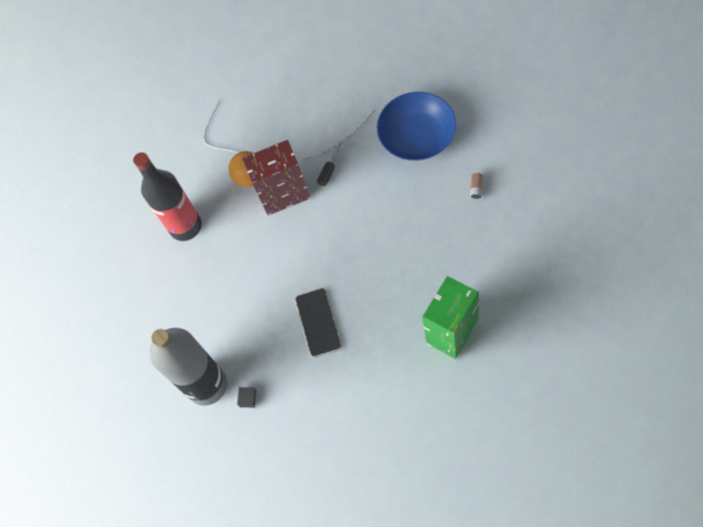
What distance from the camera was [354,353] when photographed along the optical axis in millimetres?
1930

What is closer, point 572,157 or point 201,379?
point 201,379

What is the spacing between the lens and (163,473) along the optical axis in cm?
188.3

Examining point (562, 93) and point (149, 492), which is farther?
point (562, 93)

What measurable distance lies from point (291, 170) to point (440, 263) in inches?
14.34

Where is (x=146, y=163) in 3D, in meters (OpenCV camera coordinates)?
(-0.390, -0.190, 1.810)

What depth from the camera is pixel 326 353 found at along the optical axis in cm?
192.9

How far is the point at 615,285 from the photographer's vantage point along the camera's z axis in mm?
1919

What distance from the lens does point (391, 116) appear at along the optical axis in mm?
2109

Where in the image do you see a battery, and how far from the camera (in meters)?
(477, 186), 2.012 meters

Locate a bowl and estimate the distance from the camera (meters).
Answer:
(416,126), 2.111 meters

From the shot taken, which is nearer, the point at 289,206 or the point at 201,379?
the point at 201,379

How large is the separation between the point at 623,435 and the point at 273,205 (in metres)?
0.850

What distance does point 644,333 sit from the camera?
1.874 metres

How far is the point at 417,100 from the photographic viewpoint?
211.0 cm

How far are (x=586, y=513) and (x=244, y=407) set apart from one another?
2.249ft

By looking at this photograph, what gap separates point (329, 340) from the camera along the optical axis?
6.359ft

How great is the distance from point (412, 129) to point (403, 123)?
0.026 m

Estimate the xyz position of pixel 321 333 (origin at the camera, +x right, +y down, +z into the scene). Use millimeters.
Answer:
(-62, 143, 1947)
